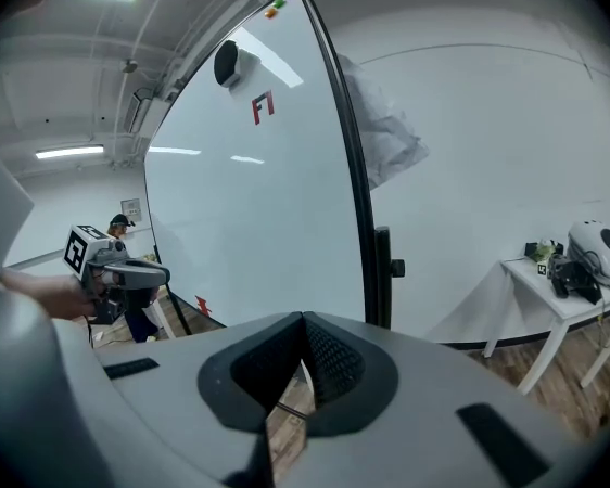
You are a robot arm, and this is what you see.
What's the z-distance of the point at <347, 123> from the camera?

About 0.189m.

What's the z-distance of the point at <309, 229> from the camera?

About 0.264m.

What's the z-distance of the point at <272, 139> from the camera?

About 0.252m.

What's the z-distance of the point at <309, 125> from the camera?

About 0.216m.

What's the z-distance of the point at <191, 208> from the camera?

About 0.453m.

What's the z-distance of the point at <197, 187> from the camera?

About 0.409m.

